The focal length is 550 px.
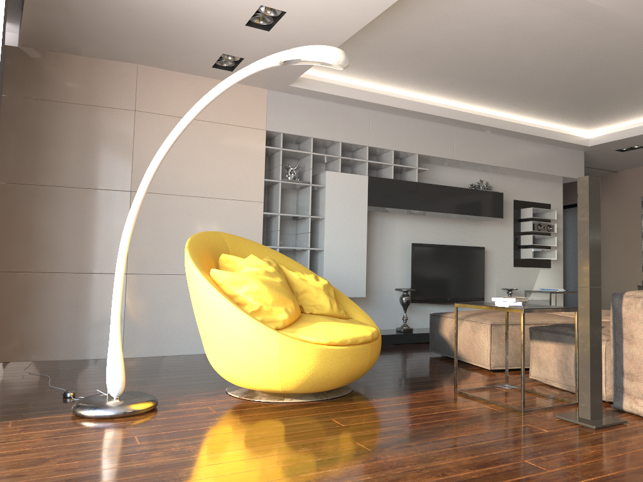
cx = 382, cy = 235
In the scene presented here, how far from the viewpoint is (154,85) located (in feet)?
15.8

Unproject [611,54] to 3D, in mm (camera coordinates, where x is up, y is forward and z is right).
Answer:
(1579, 4811, 2002)

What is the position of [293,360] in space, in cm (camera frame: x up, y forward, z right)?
(-64, 284, -46)

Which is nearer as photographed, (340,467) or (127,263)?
(340,467)

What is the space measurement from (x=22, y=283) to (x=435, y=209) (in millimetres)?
4007

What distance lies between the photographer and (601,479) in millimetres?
2015

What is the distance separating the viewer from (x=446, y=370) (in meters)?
4.29

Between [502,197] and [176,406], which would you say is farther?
[502,197]

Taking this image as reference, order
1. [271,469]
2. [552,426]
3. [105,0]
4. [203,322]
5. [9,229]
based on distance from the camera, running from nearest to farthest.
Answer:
[271,469] → [552,426] → [203,322] → [105,0] → [9,229]

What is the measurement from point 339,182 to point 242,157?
3.37ft

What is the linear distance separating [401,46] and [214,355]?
305 centimetres

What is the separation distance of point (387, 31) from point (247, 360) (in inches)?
114

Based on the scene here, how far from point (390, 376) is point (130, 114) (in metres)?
3.09

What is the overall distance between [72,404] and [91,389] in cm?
40

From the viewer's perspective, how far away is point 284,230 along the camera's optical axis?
5.73 meters

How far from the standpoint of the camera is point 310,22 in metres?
3.91

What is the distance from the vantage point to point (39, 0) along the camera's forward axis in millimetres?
3665

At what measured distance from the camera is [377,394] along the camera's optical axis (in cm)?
338

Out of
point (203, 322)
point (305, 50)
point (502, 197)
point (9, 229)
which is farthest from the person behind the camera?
point (502, 197)

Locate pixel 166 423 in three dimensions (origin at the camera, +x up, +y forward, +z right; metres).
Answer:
(-0.90, 2.65, -1.04)

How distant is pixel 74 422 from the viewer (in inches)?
104

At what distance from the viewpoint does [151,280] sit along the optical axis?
15.5 ft

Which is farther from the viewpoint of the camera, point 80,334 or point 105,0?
point 80,334
